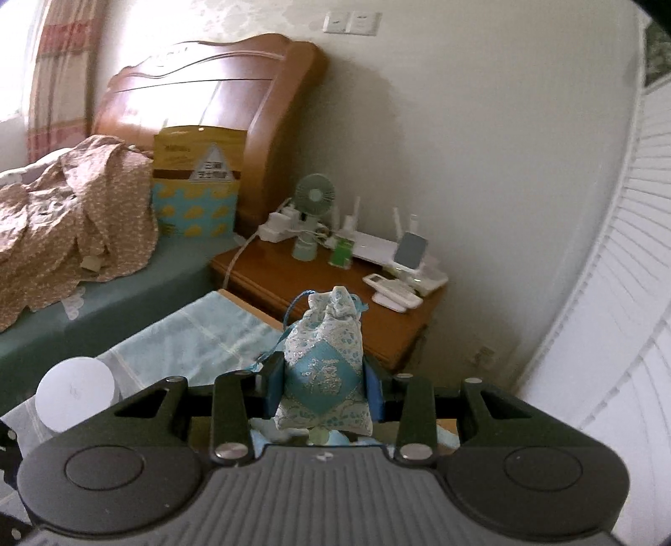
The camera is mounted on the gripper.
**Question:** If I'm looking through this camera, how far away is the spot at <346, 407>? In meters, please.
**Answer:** Roughly 0.115 m from the viewpoint.

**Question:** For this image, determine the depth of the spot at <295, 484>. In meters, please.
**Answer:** Depth: 0.048 m.

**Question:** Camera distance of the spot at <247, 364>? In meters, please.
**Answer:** Depth: 0.384 m.

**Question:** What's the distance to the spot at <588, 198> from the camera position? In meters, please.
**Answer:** About 0.538 m.

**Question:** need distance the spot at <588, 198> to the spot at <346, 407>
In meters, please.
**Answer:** 0.795 m

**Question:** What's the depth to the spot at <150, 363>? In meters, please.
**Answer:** 0.348 m, roughly.

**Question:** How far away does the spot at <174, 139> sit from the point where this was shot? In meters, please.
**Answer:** That's 0.648 m.

